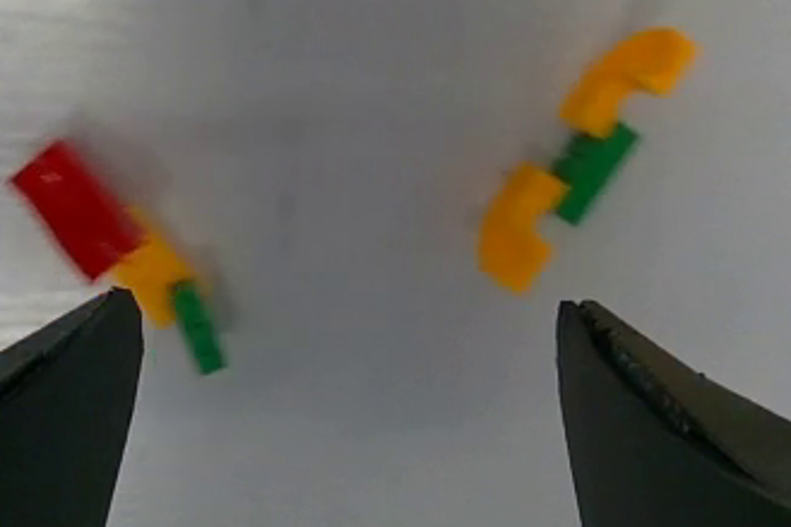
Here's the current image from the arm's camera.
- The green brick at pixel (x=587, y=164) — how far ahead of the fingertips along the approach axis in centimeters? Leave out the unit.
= 9.3
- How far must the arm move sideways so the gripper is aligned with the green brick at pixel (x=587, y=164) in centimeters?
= right: 6.1
